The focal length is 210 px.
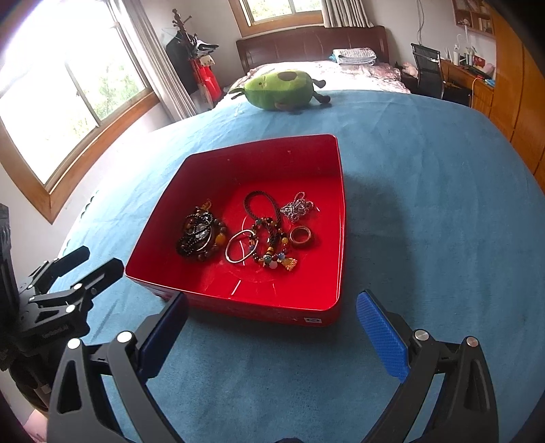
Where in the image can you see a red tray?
(340, 218)

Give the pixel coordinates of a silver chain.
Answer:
(295, 208)

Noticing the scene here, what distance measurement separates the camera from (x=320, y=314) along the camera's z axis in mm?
149

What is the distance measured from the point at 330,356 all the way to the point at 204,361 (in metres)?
0.139

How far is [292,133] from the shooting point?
400 mm

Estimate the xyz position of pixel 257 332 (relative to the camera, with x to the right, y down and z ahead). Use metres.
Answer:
(-0.015, 0.107, 0.205)

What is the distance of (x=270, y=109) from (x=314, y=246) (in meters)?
0.436

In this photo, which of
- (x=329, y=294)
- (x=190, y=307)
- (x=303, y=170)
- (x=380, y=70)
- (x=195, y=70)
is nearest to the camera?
(x=329, y=294)

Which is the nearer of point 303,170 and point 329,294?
point 329,294

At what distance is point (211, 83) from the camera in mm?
1783

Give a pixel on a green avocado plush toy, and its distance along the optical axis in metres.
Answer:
(280, 89), 0.428 metres

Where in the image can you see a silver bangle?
(240, 250)

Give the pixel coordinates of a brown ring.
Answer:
(301, 236)

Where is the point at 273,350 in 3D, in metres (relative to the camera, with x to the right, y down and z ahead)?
(0.001, 0.122, 0.191)

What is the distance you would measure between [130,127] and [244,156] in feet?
5.567

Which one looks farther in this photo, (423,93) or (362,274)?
(423,93)

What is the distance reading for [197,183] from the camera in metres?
0.350

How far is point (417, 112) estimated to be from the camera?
1.189 feet

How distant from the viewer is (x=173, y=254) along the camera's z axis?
294mm

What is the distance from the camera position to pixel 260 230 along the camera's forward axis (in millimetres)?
281

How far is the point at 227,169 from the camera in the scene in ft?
1.116

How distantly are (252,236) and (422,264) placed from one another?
0.710ft
